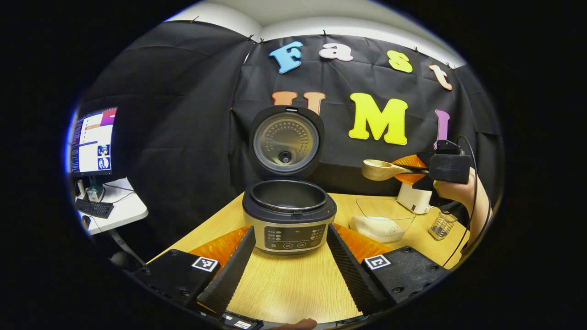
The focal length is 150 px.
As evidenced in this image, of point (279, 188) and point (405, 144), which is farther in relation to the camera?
point (405, 144)

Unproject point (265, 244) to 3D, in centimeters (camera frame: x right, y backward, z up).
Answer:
(-5.2, -23.8, -16.8)

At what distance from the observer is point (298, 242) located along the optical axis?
0.238 metres

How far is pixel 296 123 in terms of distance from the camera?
38.2 cm

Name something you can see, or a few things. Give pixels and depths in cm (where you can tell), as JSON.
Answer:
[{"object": "wooden spoon", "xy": [380, 170]}, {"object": "rice cooker", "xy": [288, 220], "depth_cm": 22.9}, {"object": "small clear cup", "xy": [442, 225]}, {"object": "white box-shaped appliance", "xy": [412, 197], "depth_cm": 49.9}, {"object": "monitor", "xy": [91, 139]}, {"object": "table", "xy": [284, 284]}]

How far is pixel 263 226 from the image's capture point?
9.03 inches

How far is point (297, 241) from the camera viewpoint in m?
0.237

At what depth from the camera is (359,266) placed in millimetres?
64

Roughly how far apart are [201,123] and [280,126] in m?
0.609

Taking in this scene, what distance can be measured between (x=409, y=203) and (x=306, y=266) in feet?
1.977

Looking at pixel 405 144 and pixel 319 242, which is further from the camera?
pixel 405 144

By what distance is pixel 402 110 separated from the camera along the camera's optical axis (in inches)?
21.60

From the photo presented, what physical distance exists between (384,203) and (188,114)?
1185 millimetres

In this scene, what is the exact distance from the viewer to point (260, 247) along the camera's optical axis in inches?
9.75

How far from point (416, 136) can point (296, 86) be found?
2.494ft

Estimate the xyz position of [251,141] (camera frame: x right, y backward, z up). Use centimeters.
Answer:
(-11.3, -37.6, 7.7)

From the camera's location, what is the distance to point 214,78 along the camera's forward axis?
0.665 m

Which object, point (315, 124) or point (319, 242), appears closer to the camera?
point (319, 242)
